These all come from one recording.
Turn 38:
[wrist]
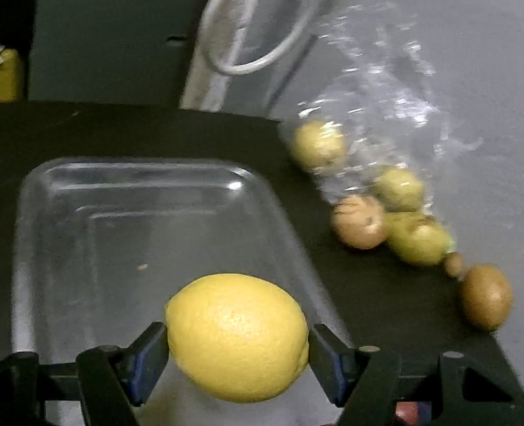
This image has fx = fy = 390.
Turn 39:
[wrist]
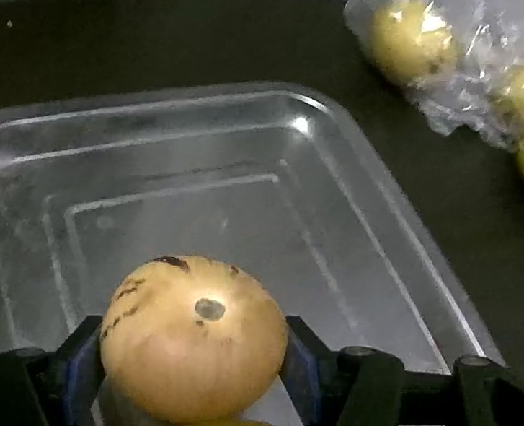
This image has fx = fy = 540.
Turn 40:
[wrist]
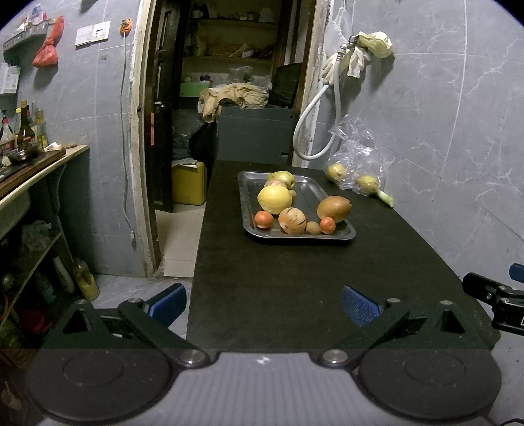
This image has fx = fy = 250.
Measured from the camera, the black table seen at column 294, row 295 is 30 cm away.
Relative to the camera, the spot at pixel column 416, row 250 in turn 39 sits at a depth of 24 cm.
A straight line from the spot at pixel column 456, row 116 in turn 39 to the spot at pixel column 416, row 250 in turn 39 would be 13 cm long.
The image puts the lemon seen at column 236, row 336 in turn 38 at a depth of 13 cm.
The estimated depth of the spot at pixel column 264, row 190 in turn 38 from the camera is 34 cm.
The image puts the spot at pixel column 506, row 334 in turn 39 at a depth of 24 cm.
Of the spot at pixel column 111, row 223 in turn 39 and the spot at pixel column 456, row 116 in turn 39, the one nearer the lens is the spot at pixel column 111, row 223 in turn 39.
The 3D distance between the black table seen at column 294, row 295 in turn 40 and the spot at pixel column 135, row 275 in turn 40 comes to 122 cm.
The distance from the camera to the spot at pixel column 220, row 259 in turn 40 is 34 cm.
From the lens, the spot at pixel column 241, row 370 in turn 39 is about 13 cm away.
